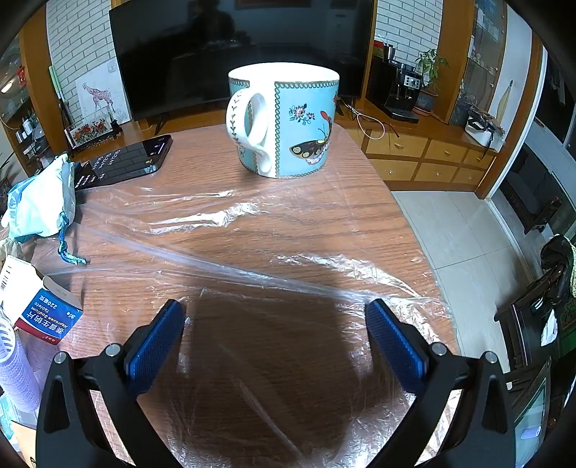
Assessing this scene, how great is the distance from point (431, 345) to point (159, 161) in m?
0.249

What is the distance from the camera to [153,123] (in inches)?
38.24

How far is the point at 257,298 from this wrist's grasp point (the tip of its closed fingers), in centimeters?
1.7

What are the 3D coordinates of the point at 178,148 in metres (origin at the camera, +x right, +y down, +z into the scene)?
(-0.110, -0.105, 0.212)

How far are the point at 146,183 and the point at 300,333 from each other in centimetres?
18.5

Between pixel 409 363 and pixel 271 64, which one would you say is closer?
pixel 409 363

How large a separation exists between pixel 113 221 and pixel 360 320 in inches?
7.91

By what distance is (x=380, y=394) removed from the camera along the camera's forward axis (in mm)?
86

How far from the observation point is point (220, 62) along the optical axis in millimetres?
750

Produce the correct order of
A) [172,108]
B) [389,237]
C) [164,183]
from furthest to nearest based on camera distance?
1. [172,108]
2. [164,183]
3. [389,237]

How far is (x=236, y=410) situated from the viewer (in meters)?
0.084

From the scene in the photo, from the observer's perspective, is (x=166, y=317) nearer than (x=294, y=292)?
Yes

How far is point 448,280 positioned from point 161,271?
4.342ft

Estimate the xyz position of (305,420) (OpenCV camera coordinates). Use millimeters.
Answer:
(13, 85, 81)

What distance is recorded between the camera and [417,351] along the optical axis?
6.1 centimetres

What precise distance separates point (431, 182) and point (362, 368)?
1718mm

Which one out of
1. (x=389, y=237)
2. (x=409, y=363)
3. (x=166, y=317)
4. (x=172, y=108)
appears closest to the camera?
(x=409, y=363)

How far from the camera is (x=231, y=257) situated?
0.134 m

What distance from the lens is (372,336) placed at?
0.343 ft

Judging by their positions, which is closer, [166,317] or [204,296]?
[166,317]

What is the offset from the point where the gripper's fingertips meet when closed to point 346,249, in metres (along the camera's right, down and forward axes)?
(0.042, -0.032, 0.008)

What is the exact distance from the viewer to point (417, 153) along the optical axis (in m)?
1.100

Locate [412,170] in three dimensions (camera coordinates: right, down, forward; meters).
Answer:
(0.884, -0.475, 1.210)

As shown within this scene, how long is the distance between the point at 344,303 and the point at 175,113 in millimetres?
1344

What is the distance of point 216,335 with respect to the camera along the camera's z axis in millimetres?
107

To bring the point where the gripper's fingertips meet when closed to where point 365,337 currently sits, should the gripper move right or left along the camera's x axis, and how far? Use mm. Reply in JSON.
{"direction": "right", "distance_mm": 46}

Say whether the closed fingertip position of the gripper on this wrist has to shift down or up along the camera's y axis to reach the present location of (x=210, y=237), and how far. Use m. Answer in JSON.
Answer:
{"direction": "up", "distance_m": 0.040}
